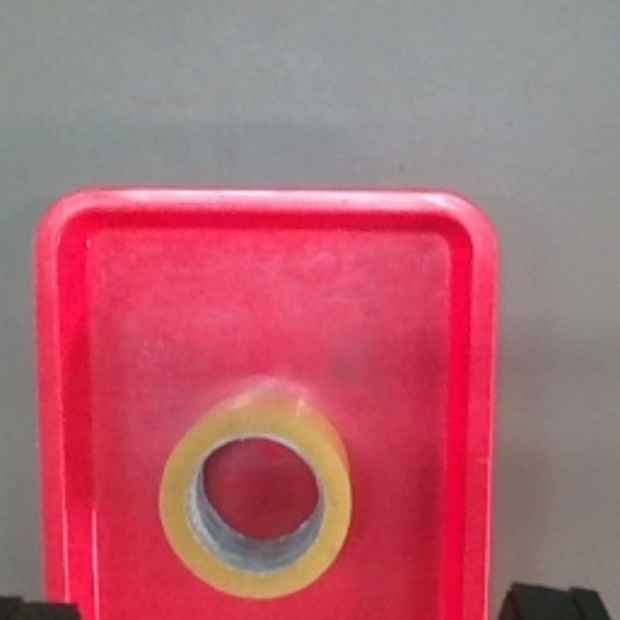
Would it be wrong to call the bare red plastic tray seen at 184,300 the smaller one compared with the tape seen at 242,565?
yes
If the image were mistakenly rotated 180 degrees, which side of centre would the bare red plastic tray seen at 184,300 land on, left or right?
right
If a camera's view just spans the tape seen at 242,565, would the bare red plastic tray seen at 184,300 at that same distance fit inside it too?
no
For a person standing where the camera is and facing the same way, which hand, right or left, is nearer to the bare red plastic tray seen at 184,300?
left
